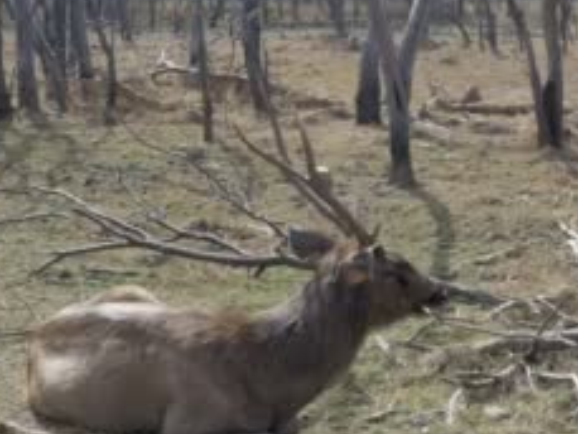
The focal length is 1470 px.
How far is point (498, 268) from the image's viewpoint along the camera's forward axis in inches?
378

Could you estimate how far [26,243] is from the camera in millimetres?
10607

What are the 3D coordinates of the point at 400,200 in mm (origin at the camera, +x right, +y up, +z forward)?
(916, 135, 12167)

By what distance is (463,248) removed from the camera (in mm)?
10275

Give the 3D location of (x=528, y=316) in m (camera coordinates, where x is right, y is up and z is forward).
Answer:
(1.32, -0.55, 8.07)

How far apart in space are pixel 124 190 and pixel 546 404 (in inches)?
278

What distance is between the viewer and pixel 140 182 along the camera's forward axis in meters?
13.3

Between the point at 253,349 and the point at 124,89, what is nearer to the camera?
the point at 253,349

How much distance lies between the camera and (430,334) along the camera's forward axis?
7.79 m

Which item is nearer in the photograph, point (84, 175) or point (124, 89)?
point (84, 175)

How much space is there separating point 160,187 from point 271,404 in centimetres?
693

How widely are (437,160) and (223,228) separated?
4005 millimetres

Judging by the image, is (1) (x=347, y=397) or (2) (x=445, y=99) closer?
(1) (x=347, y=397)

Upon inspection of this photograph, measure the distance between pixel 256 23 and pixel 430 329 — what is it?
8.20 meters

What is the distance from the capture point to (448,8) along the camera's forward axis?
156 ft

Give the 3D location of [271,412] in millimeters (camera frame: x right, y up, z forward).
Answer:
(-72, -829, 6308)

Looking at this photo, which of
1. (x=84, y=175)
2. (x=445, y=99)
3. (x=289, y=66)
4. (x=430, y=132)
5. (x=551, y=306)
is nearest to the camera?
(x=551, y=306)

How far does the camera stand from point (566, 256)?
9650mm

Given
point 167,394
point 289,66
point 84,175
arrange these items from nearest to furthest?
point 167,394, point 84,175, point 289,66

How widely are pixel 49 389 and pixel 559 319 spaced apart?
2.61 metres

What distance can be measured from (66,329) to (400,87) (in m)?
6.53

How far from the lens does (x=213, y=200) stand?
1229 cm

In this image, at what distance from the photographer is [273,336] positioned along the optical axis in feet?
20.9
